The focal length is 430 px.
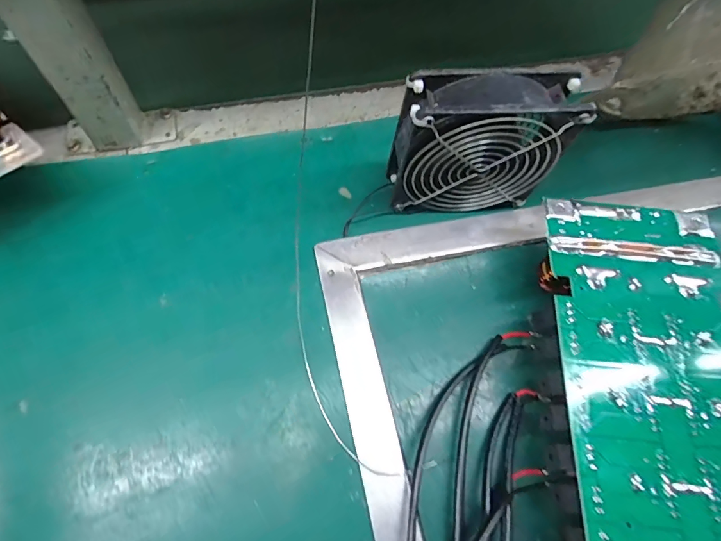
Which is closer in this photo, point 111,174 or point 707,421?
point 707,421

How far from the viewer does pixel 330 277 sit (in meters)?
0.35

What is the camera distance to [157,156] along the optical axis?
38.7cm

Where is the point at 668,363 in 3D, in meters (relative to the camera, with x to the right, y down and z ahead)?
(0.203, 0.062, 0.297)

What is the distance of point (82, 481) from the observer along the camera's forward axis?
277mm

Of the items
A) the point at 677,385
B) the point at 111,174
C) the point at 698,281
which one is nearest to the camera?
the point at 677,385

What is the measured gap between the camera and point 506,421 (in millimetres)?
321

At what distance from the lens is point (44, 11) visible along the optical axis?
0.862 ft

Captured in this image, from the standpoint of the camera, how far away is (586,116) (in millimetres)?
290

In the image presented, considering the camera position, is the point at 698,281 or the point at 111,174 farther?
the point at 111,174

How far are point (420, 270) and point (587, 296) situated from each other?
0.12m

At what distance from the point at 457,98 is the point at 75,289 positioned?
32.5 centimetres

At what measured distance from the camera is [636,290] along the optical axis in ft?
1.03

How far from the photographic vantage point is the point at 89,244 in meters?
0.35

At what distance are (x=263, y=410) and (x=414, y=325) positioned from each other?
13.5cm

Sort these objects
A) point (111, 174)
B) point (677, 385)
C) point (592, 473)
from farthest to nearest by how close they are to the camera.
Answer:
point (111, 174)
point (677, 385)
point (592, 473)

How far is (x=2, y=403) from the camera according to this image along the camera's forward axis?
295 mm

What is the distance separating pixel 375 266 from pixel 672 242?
0.22 metres

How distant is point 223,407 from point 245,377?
0.03m

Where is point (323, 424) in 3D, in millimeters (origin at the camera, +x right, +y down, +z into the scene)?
(-27, 110, 306)

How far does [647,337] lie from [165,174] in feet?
1.32

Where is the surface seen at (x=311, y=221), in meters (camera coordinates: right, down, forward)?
(-0.044, -0.043, 0.374)

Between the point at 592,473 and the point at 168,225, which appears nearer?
the point at 592,473
